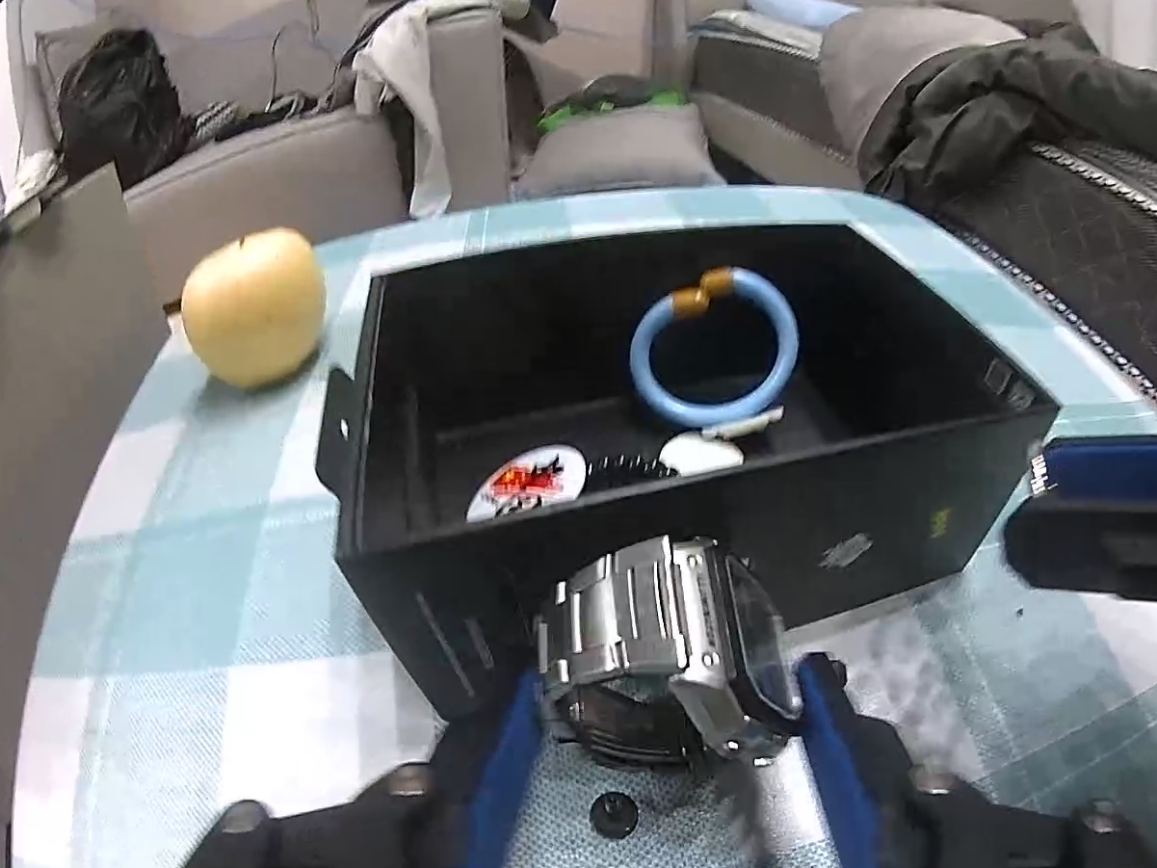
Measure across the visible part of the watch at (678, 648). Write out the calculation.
Actual span ≈ 4.4 cm
Endpoints: (539, 651), (780, 647)
Span in pixels = √((780 − 539)² + (651 − 647)²) = 241 px
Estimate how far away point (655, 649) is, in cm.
8.7
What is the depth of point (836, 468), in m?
0.12
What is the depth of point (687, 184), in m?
1.21
